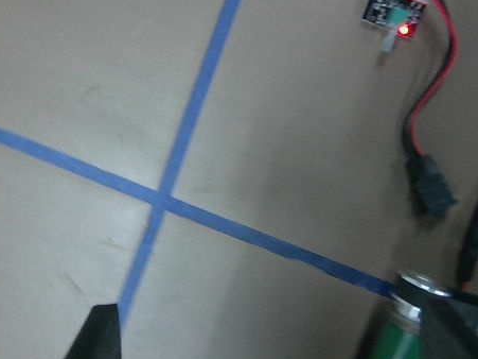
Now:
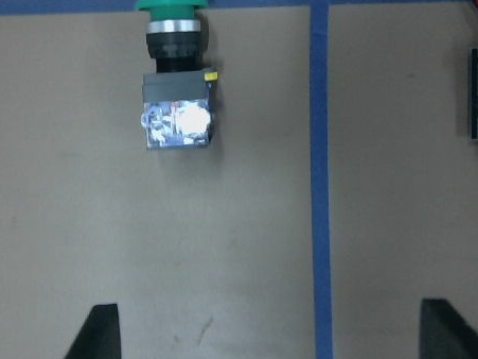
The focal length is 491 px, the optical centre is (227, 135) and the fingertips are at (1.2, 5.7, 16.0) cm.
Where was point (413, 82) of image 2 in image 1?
out of view
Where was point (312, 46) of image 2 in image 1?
out of view
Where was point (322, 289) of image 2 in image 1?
[198, 95]
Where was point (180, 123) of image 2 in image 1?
out of view
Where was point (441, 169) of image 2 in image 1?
[330, 36]
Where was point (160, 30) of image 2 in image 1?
out of view
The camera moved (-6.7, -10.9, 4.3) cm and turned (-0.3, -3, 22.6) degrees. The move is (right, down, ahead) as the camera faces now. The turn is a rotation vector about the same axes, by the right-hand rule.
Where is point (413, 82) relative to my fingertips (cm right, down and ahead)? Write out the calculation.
In image 1: out of view, so can't triangulate
Depth by eye: about 27.2 cm
Right of the camera = (x - centre x) * depth / focal length = (413 - 227) * 27.2 / 491 = 10.3 cm
Down from the camera = (y - centre y) * depth / focal length = (82 - 135) * 27.2 / 491 = -2.9 cm
From the fingertips = (right, down, depth) - fingertips = (10.3, -2.9, 27.2) - (1.2, 5.7, 16.0) = (9.1, -8.6, 11.2) cm
Between the fingers? no
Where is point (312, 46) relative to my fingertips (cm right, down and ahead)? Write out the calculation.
In image 1: out of view, so can't triangulate
Depth by eye: about 27.4 cm
Right of the camera = (x - centre x) * depth / focal length = (312 - 227) * 27.4 / 491 = 4.7 cm
Down from the camera = (y - centre y) * depth / focal length = (46 - 135) * 27.4 / 491 = -5.0 cm
From the fingertips = (right, down, depth) - fingertips = (4.7, -5.0, 27.4) - (1.2, 5.7, 16.0) = (3.5, -10.7, 11.4) cm
Between the fingers? no
